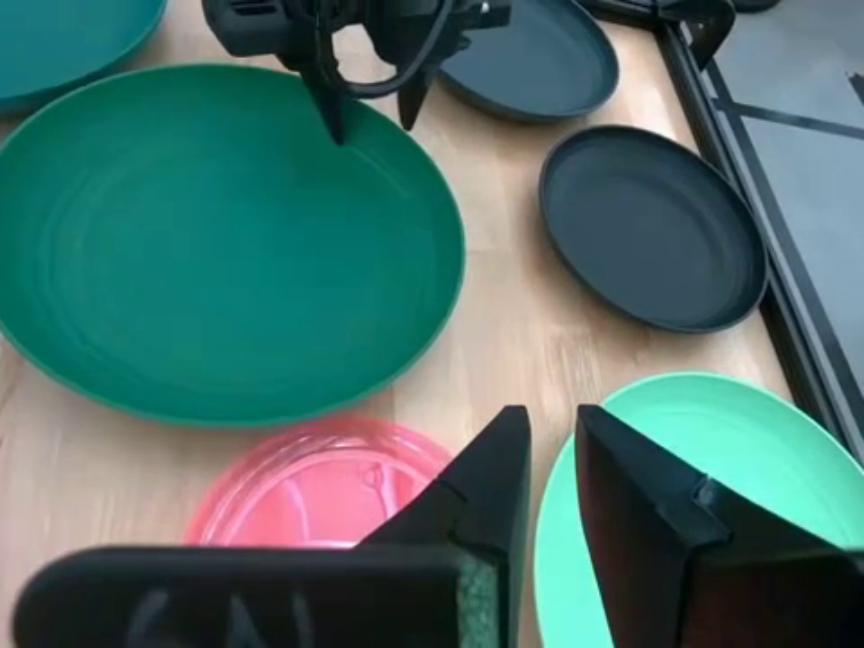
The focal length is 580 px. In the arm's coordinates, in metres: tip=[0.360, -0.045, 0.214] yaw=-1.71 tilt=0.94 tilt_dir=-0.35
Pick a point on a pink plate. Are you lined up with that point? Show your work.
Pink plate: at (328, 477)
Going straight down, the gripper lands at: (391, 583)
Offset right in the picture ≈ -0.038 m
Offset up in the picture ≈ 0.048 m
Picture right, in the arm's axes = (cos(yaw), sin(yaw)) = (cos(-1.71), sin(-1.71)) = (-0.139, -0.990)
Picture up, in the arm's axes = (-sin(yaw), cos(yaw)) = (0.990, -0.139)
Move = offset right × picture right + offset up × picture up = -0.038 × (-0.139, -0.990) + 0.048 × (0.990, -0.139) = (0.053, 0.031) m
New position = tip + move = (0.360, -0.045) + (0.053, 0.031) = (0.413, -0.014) m
Length of the move = √(0.053² + 0.031²) = 0.061 m
Lined up (within 0.02 m)? 0.061 ≥ 0.02, so no
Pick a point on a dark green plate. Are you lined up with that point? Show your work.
Dark green plate: at (220, 258)
Going straight down, the gripper lands at: (391, 583)
Offset right in the picture ≈ -0.120 m
Offset up in the picture ≈ 0.172 m
Picture right, in the arm's axes = (cos(yaw), sin(yaw)) = (cos(-1.71), sin(-1.71)) = (-0.139, -0.990)
Picture up, in the arm's axes = (-sin(yaw), cos(yaw)) = (0.990, -0.139)
Move = offset right × picture right + offset up × picture up = -0.120 × (-0.139, -0.990) + 0.172 × (0.990, -0.139) = (0.187, 0.095) m
New position = tip + move = (0.360, -0.045) + (0.187, 0.095) = (0.547, 0.050) m
Length of the move = √(0.187² + 0.095²) = 0.210 m
Lined up (within 0.02 m)? 0.210 ≥ 0.02, so no
